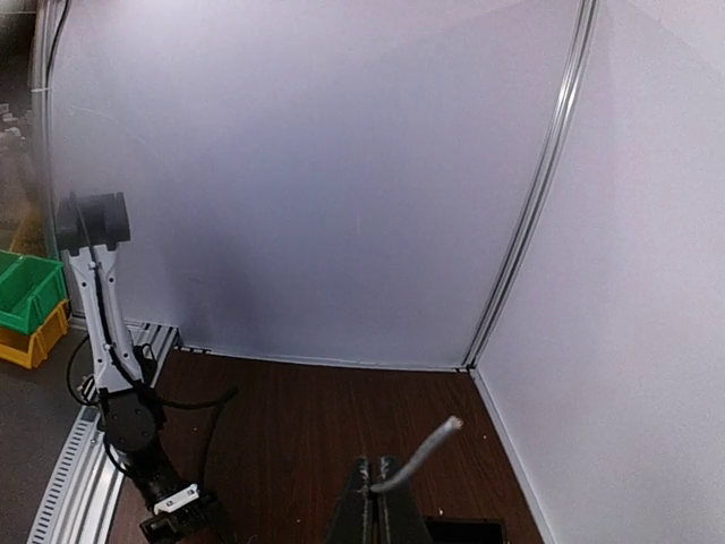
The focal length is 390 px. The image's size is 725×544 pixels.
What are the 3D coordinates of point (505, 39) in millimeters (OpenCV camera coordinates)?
(252, -422, 588)

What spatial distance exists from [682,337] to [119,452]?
26.70 inches

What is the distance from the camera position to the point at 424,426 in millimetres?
723

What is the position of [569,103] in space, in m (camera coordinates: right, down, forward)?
(0.396, -0.326, 0.638)

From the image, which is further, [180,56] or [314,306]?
[314,306]

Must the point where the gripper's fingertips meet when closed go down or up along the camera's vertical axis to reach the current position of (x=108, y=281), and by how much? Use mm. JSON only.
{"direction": "up", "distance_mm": 41}

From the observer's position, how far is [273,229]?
0.72 m

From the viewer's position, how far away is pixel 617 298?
516mm

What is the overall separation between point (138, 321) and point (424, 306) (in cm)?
66.9

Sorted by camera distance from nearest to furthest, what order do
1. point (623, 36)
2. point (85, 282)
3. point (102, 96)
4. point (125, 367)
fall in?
point (85, 282), point (125, 367), point (623, 36), point (102, 96)

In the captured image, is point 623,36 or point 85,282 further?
point 623,36

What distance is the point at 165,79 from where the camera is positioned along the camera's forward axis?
55.1 centimetres

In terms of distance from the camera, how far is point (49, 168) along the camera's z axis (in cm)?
57.3

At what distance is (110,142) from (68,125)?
0.350 ft

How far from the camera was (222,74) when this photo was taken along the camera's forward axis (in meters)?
0.57

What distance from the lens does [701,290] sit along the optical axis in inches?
14.24

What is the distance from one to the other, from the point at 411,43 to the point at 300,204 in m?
0.36

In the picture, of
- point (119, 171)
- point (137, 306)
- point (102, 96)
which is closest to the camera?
point (102, 96)

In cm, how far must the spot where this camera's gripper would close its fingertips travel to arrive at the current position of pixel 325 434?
62.9

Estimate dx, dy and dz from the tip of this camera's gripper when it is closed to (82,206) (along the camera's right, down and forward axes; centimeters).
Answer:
(-34.0, -12.9, 27.2)

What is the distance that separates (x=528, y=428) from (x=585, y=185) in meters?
0.49

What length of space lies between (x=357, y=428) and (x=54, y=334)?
68.2 centimetres

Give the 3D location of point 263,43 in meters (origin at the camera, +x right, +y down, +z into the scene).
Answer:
(-0.175, -0.377, 0.551)

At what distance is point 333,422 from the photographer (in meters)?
0.69

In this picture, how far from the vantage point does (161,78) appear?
54.8 centimetres

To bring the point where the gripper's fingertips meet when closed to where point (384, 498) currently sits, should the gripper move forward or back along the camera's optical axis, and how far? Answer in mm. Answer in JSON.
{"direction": "back", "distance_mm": 20}

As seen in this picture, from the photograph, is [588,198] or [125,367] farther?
[588,198]
